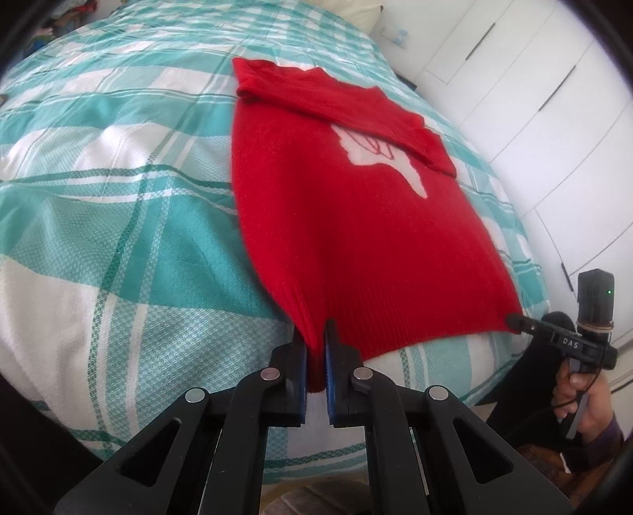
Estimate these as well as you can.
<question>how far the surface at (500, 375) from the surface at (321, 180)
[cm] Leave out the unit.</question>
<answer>29.8</answer>
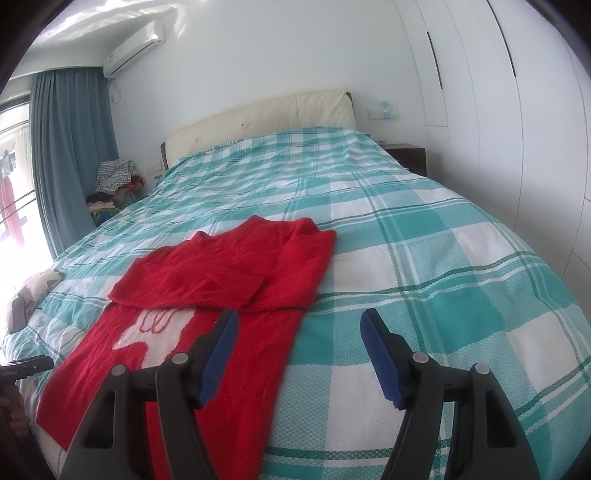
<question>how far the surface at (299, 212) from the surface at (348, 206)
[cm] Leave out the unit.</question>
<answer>10.2</answer>
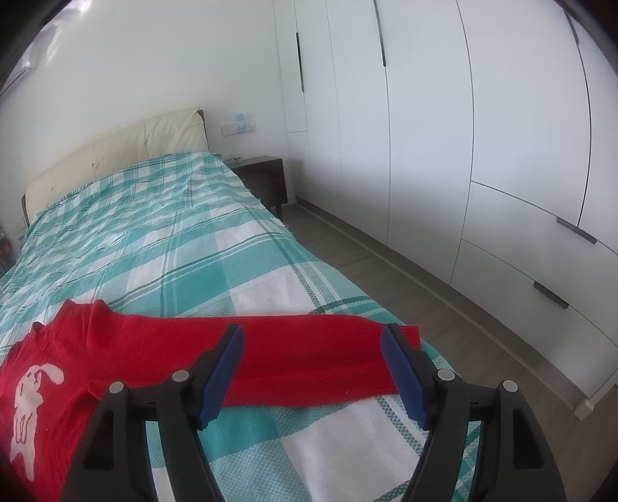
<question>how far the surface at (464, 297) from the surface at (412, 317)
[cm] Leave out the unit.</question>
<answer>22.3</answer>
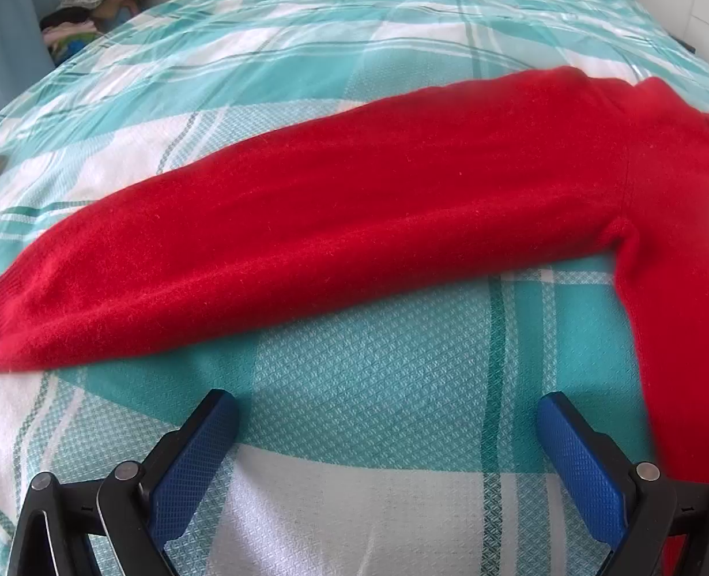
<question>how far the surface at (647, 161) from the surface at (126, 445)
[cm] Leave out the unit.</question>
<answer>26.6</answer>
